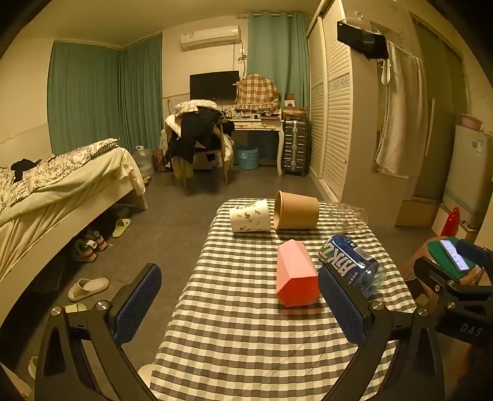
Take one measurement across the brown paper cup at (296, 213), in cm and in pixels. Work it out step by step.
Real size: about 7.5 cm
Endpoints: (296, 194), (296, 229)
Size in pixels = 229 - 194 = 35 px
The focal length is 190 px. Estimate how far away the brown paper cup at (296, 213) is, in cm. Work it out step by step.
Depth = focal length * real size / size in pixels = 190 * 7.5 / 35 = 40.7 cm
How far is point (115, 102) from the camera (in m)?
2.477
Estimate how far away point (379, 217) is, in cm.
123.7
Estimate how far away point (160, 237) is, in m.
1.253
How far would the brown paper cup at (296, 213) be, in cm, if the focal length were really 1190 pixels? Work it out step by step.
Depth = focal length * real size / size in pixels = 1190 * 7.5 / 35 = 255.0 cm
